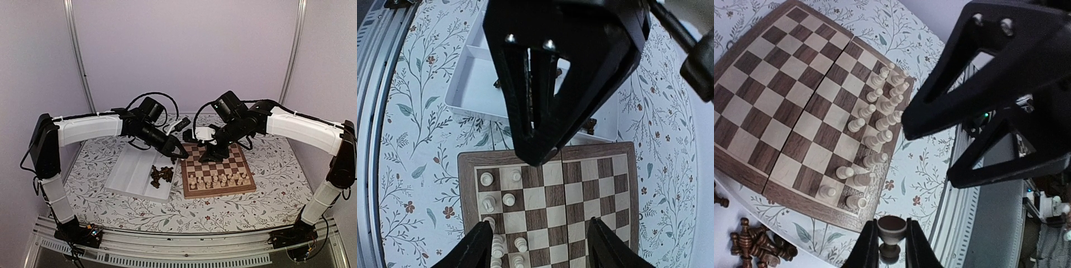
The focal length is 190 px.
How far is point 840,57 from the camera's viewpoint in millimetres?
275

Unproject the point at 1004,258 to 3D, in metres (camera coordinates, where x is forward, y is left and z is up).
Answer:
(0.452, -0.371, -0.415)

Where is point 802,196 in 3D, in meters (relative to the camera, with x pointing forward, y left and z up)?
(0.193, 0.102, -0.075)

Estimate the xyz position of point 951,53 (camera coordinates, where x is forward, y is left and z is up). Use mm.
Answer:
(83, -29, 37)

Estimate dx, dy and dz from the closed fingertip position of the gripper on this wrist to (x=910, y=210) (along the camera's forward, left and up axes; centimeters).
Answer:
(21.0, -3.3, -8.2)

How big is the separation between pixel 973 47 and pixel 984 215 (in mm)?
476

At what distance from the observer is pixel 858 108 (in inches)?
10.65

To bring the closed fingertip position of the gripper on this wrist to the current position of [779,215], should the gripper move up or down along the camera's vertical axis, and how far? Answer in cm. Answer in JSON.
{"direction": "down", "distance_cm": 5.1}

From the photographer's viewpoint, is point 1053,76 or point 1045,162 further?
point 1045,162

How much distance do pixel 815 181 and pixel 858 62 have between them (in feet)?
0.633

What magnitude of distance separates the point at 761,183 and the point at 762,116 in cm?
7.7

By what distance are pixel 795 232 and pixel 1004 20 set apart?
0.901 feet

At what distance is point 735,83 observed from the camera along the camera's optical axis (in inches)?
6.88

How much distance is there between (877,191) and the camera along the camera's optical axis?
0.830 ft

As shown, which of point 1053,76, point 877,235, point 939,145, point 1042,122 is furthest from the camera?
point 939,145

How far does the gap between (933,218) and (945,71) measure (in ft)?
1.039

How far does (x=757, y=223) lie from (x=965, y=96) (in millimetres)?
245

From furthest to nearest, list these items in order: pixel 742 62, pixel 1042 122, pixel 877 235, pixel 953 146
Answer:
pixel 953 146 → pixel 742 62 → pixel 1042 122 → pixel 877 235

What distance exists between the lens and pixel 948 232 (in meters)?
0.339

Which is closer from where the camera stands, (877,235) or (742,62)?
(877,235)

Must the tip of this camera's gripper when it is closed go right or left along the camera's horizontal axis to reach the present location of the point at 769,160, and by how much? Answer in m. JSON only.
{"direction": "left", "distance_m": 0.137}

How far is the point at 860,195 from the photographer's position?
236 millimetres

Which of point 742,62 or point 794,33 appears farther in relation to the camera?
point 794,33

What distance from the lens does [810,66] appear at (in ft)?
0.792

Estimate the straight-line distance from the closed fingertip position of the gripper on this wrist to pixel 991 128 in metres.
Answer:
0.095

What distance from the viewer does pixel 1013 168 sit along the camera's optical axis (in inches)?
3.79

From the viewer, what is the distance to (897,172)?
31.1cm
